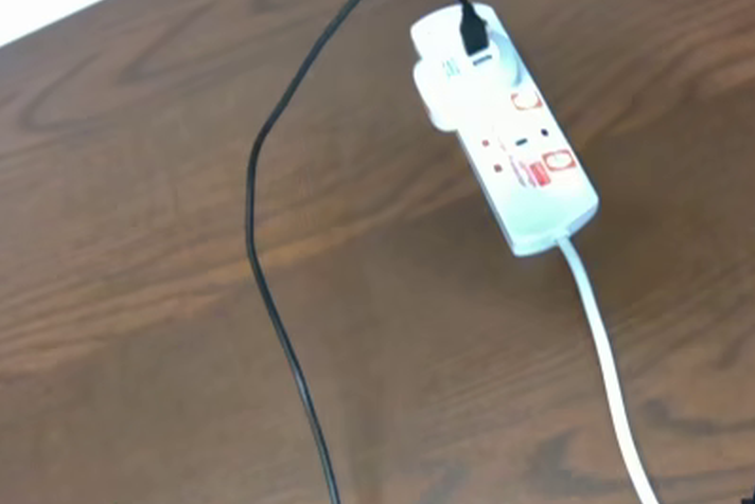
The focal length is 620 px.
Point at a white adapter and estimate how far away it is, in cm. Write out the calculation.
Position in the image: (481, 95)
Edges: (462, 147), (544, 100)
Apparent size = √((544 - 462)² + (147 - 100)²) = 95 px
Actual size ≈ 6.7 cm
Depth = focal length × actual size / apparent size = 620 × 6.7 / 95 = 43.7 cm
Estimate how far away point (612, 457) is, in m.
0.372
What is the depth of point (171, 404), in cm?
44.2
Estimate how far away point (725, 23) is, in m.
0.447
